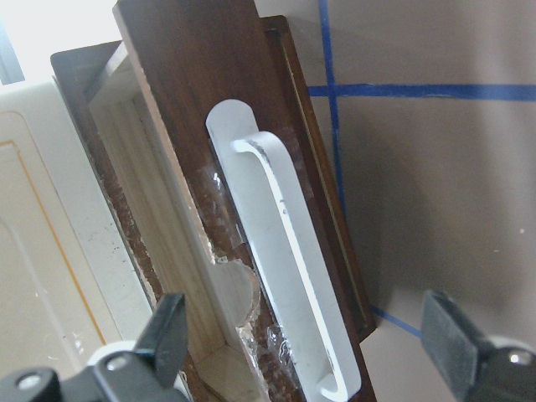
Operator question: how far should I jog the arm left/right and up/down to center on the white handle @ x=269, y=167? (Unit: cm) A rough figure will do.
left: 1 centimetre, up: 5 centimetres
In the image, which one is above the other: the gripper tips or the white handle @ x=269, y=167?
the white handle @ x=269, y=167
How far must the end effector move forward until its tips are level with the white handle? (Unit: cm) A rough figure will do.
4 centimetres
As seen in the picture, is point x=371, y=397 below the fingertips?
yes
